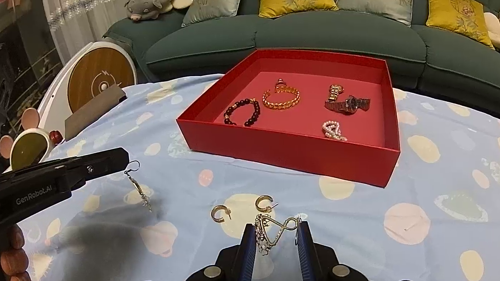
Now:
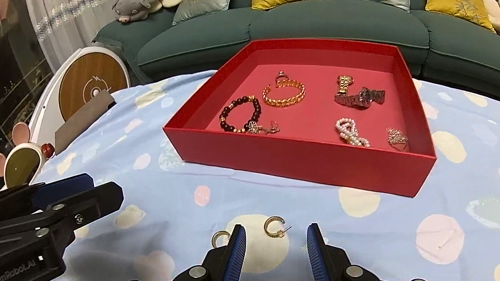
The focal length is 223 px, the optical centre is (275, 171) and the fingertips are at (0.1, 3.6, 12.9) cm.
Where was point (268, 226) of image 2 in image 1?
[259, 203]
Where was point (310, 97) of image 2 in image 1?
[304, 102]
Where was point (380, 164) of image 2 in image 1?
[356, 157]
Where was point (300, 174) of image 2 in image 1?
[290, 164]
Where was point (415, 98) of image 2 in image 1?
[392, 105]
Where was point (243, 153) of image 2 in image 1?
[243, 144]
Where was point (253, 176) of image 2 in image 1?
[250, 163]
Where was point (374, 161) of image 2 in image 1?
[351, 154]
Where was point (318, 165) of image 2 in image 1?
[303, 155]
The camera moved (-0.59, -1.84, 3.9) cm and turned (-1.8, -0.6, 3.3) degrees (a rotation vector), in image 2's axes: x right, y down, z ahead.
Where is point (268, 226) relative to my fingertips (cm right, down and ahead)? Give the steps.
In image 1: (259, 203)
Lens distortion: small
With the camera's turn undone = (259, 203) rotated by (1.8, 0.6, -3.3) degrees = (263, 197)
Disparity in y = 197 - 226 = -29 px
Pixels from centre = 197 - 171 = 26 px
Depth = (focal length * move down - pixels from centre * move ahead) / disparity = (223 * (-1.84) - 26 * 3.9) / (-29) = (-410.32 - 101.4) / (-29) = -511.72 / (-29) = 17.6 cm
Right of the camera: about -0.6 cm
Down from the camera: about 4.5 cm
From the fingertips = (right, down, depth) - fingertips = (-0.6, 4.5, 17.6) - (0.1, 3.6, 12.9) = (-0.7, 0.9, 4.7) cm
Would the fingertips close on that exact spot? no
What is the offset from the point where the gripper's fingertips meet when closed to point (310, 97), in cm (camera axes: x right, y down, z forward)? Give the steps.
In image 1: (304, 102)
Lens distortion: small
With the camera's turn undone = (304, 102) rotated by (1.8, 0.6, -3.3) degrees = (302, 93)
Disparity in x = 302 - 310 = -8 px, too small to triangulate
Depth: about 27.2 cm
Right of the camera: about 4.5 cm
Down from the camera: about -9.5 cm
From the fingertips = (right, down, depth) - fingertips = (4.5, -9.5, 27.2) - (0.1, 3.6, 12.9) = (4.4, -13.1, 14.3) cm
Would the fingertips close on that exact spot? no
